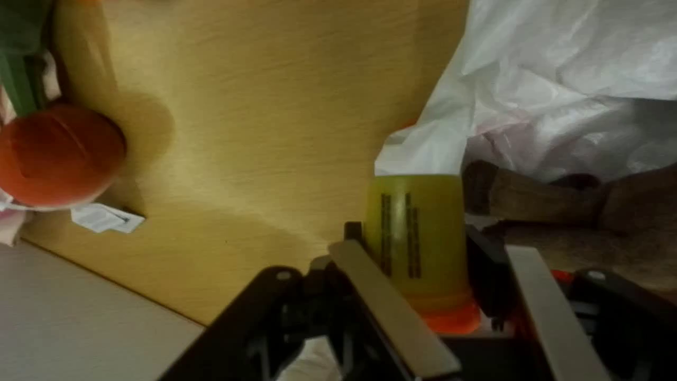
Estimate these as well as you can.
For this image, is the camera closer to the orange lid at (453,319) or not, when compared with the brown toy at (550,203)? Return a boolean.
true

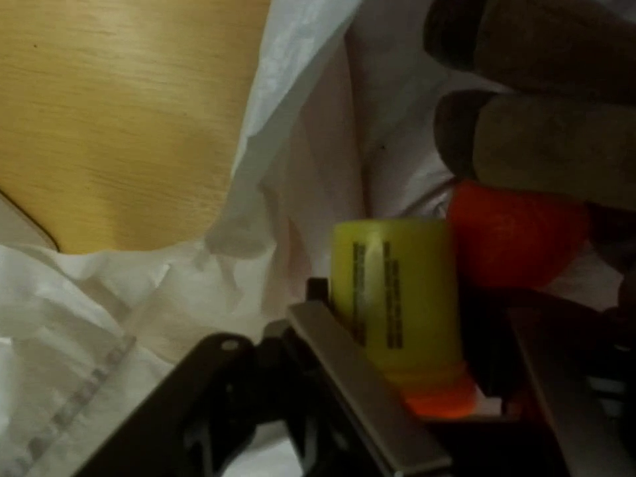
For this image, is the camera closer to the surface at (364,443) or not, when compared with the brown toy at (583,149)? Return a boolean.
true

